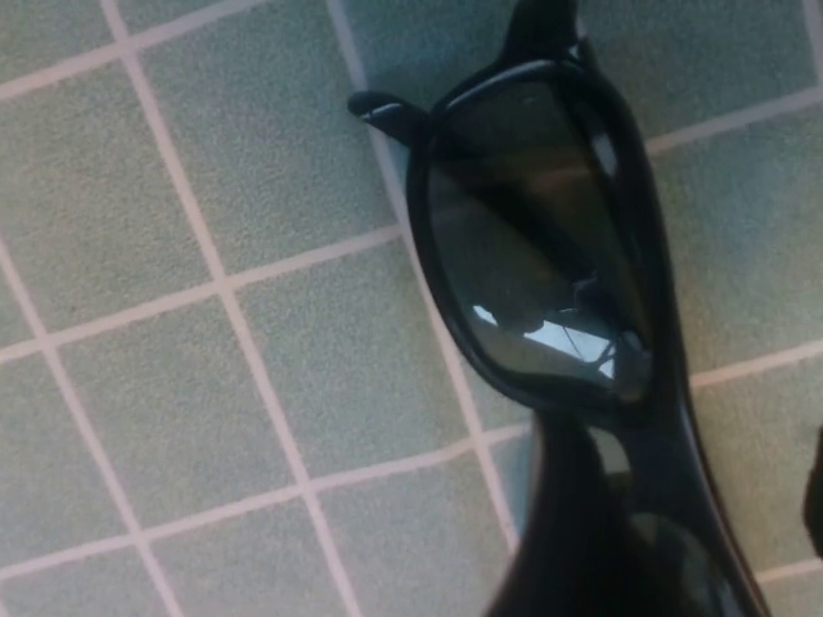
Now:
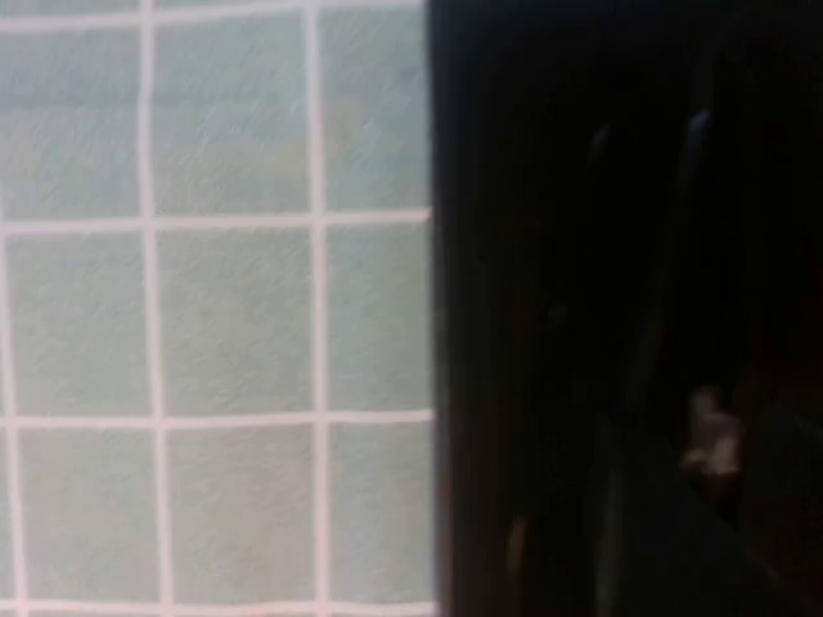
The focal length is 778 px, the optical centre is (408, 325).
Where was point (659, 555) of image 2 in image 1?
on the gripper
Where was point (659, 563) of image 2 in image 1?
on the gripper
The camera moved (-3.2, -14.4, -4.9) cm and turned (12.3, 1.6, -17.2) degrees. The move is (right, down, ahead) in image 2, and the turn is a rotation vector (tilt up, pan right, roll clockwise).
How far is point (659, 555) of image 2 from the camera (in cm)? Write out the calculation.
Match in image 1: it moves with the camera, so can't triangulate
Estimated depth ~ 7.7 cm
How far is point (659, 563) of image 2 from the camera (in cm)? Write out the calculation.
Match in image 1: it moves with the camera, so can't triangulate
Estimated depth ~ 7.5 cm
